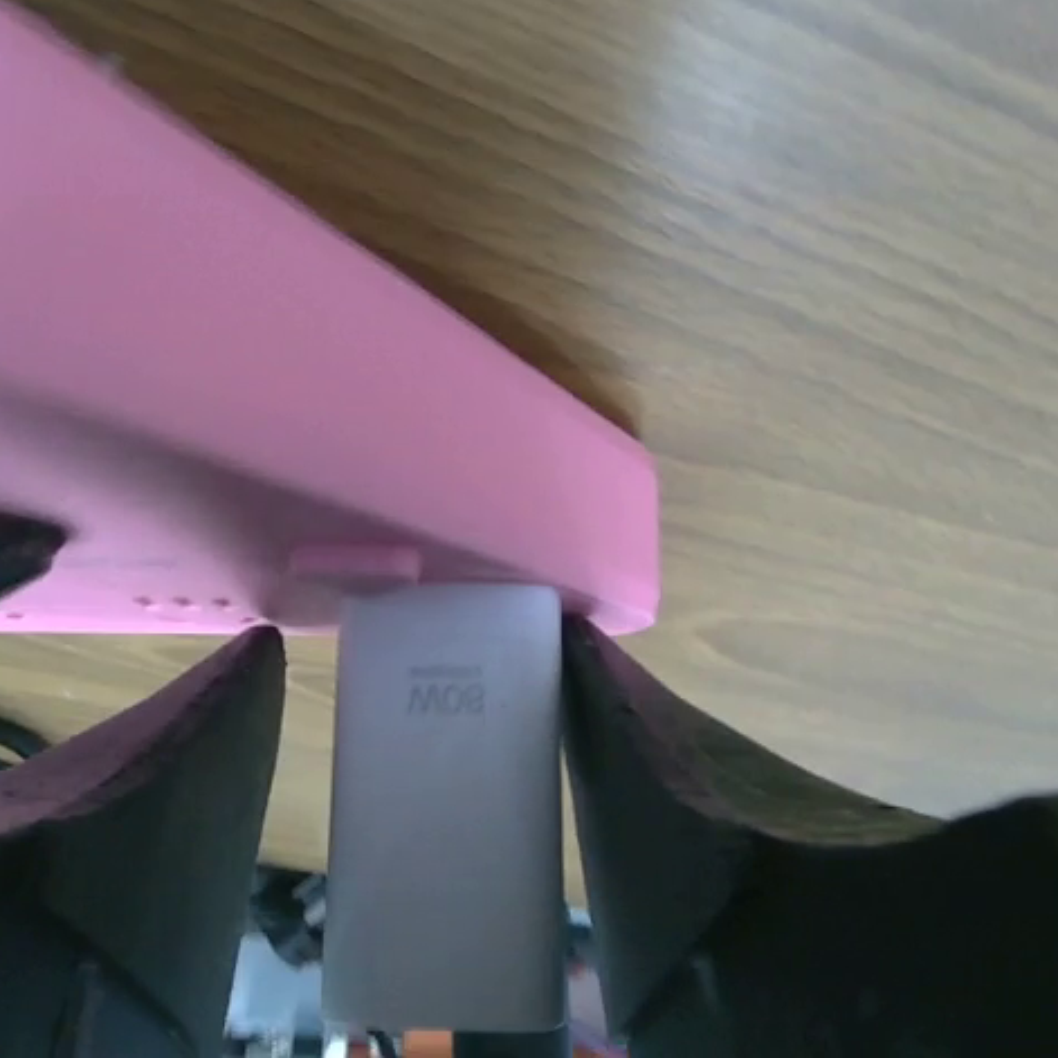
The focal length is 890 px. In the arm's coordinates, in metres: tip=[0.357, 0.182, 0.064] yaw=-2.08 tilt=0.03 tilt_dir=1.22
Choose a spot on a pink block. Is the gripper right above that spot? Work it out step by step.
Pink block: pixel (14, 295)
Spot straight below the gripper: (419, 640)
Offset right in the image ≈ -0.024 m
Offset up in the image ≈ 0.088 m
Image right, in the arm's axes = (cos(yaw), sin(yaw)) = (cos(-2.08), sin(-2.08)) = (-0.487, -0.873)
Image up, in the arm's axes = (-sin(yaw), cos(yaw)) = (0.873, -0.487)
Move = offset right · image right + offset up · image up = -0.024 · (-0.487, -0.873) + 0.088 · (0.873, -0.487) = (0.089, -0.022) m
Goal = tip + move = (0.357, 0.182) + (0.089, -0.022) = (0.446, 0.160) m
Distance to move = √(0.089² + (-0.022)²) = 0.092 m
Lined up (within 0.02 m)? 0.092 ≥ 0.02, so no
